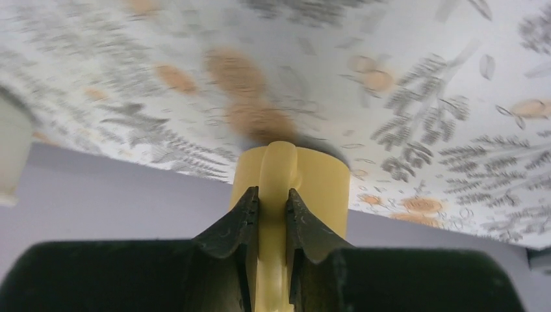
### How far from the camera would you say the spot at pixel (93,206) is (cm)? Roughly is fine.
~35 centimetres

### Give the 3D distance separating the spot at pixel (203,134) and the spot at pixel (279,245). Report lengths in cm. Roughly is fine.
~11 centimetres

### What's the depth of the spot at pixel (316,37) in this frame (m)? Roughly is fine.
~0.11 metres

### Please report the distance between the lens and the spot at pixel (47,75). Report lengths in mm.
~188 millimetres

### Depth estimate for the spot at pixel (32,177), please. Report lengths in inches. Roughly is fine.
~15 inches

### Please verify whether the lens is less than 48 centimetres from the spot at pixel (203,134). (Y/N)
Y

